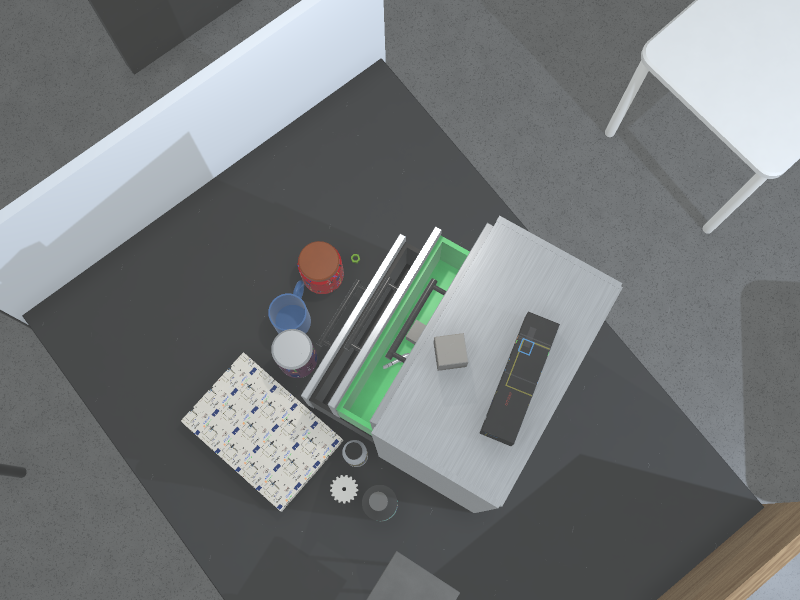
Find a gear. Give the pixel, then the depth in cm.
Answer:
(341, 485), 176.4 cm

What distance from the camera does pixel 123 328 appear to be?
1849 mm

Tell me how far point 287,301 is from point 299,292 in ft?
0.097

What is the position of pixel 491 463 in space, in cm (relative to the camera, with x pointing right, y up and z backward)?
(12.7, -22.6, -133.6)

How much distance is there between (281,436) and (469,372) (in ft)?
1.768

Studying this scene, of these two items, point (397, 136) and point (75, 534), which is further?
point (75, 534)

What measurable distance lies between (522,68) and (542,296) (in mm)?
1521

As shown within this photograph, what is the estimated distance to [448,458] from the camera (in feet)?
4.387

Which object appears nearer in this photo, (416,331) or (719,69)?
(416,331)

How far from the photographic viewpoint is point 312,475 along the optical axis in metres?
1.783

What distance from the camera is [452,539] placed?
5.765ft

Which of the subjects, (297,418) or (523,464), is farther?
(297,418)

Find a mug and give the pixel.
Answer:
(290, 311)

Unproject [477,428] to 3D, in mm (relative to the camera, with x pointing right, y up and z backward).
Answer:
(108, -179, -1347)

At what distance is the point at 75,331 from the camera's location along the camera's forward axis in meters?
1.847

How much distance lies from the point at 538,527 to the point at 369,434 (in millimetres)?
365

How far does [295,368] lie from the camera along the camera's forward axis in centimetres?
172.2

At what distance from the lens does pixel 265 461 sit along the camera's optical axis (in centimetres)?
176.5

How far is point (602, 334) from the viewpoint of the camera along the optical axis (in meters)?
1.844
